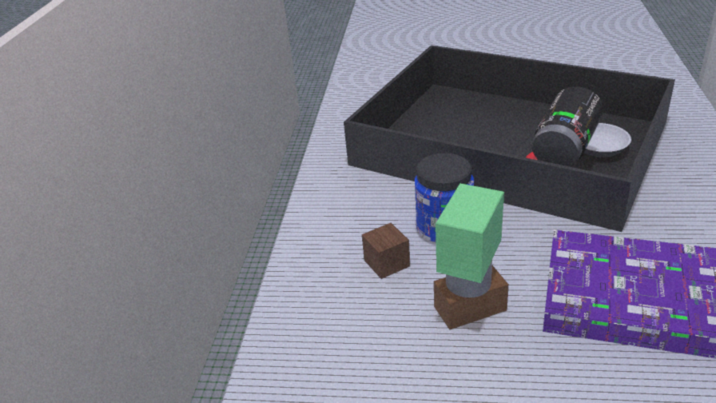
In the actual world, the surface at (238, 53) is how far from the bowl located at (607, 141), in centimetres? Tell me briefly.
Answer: Looks like 110.3 cm.
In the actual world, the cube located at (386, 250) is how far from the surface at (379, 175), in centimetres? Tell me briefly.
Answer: Looks like 22.6 cm.
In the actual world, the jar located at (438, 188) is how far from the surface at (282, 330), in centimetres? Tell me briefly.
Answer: Looks like 24.5 cm.
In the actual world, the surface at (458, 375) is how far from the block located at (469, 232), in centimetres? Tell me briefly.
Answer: Looks like 14.9 cm.
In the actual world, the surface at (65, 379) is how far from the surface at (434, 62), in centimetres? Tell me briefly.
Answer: Looks like 78.8 cm.
